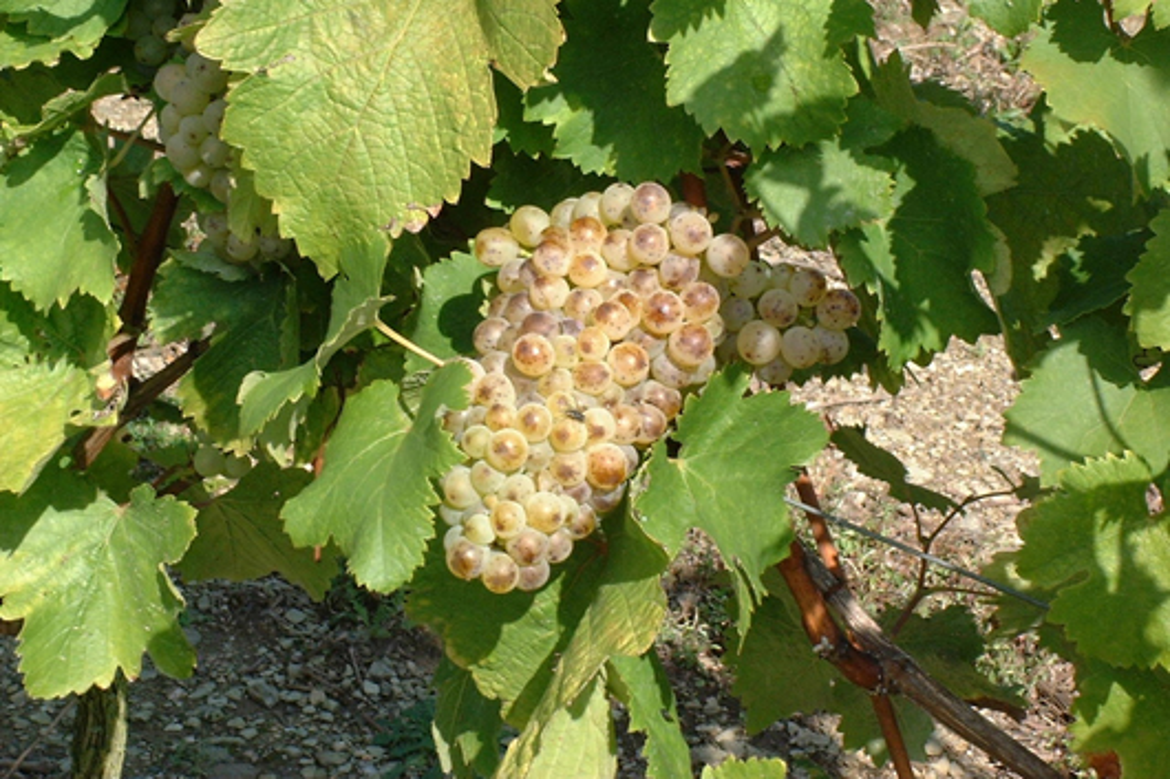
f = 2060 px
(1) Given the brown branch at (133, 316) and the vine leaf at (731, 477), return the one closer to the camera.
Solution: the vine leaf
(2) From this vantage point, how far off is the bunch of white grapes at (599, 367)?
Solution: 670 millimeters
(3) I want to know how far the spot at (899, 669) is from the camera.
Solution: 775 millimeters
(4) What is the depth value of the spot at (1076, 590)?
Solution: 736 millimeters
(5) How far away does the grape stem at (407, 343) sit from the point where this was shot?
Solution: 688 millimeters
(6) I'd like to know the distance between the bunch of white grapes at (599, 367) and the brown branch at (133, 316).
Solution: 244 millimeters
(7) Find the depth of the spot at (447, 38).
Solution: 683 millimeters
